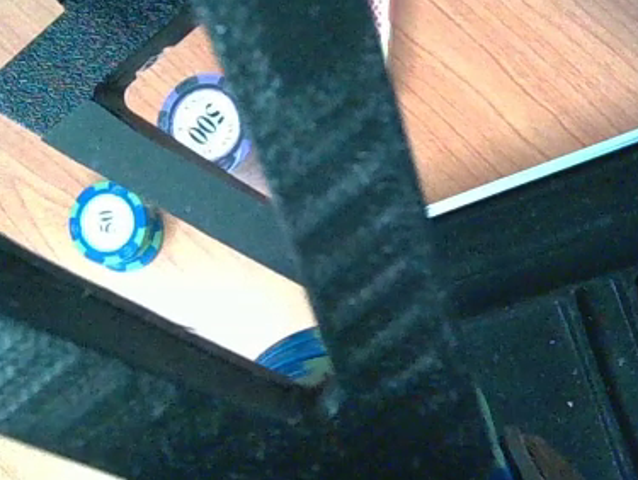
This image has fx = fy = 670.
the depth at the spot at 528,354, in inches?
~11.4 in

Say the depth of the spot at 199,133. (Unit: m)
~0.256 m

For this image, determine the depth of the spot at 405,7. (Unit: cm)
~30.9 cm

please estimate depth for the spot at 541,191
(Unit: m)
~0.287 m

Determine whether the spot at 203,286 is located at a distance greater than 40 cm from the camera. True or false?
false

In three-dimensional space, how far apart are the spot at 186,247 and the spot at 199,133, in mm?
~89 mm

